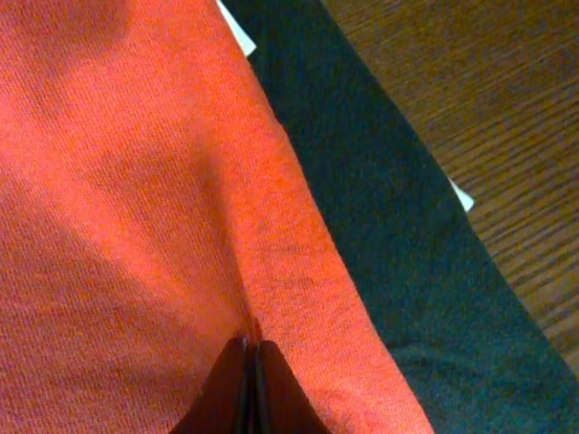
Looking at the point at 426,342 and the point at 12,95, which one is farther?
the point at 426,342

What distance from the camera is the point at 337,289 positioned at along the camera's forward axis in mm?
124

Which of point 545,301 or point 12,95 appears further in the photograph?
point 545,301

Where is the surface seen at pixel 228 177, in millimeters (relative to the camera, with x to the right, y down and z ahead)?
(-19, -12, 120)

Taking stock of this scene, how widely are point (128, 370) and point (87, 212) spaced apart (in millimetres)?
47

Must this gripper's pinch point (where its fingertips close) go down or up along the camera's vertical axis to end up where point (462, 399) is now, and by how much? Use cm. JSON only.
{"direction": "down", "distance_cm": 2.4}

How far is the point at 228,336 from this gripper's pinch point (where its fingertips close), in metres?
0.02

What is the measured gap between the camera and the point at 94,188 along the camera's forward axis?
4.35 inches

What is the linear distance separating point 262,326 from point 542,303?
0.310 feet

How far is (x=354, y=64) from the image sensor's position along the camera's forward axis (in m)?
0.13

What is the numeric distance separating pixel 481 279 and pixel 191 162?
3.98 inches

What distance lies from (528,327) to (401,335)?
44 mm

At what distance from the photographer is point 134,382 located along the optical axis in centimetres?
10.7

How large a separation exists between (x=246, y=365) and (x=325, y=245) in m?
0.05

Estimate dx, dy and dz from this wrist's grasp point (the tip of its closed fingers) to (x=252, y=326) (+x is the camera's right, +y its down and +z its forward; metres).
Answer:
(-0.001, -0.002, 0.023)

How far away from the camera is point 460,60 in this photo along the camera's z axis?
0.456ft

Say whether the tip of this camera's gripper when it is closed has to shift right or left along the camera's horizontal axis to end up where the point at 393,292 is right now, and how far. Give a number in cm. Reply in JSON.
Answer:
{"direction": "right", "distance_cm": 4.3}

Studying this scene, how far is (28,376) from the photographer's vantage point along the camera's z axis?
0.329 ft

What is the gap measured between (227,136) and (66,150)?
0.05 metres

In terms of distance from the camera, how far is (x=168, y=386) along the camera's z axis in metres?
0.11

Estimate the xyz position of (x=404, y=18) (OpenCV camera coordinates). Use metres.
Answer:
(0.038, -0.067, 0.136)

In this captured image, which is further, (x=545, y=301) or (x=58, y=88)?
(x=545, y=301)

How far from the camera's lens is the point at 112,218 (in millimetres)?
111

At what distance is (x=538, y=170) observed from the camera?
142 millimetres

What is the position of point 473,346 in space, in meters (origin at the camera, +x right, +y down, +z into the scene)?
(0.059, 0.042, 0.132)
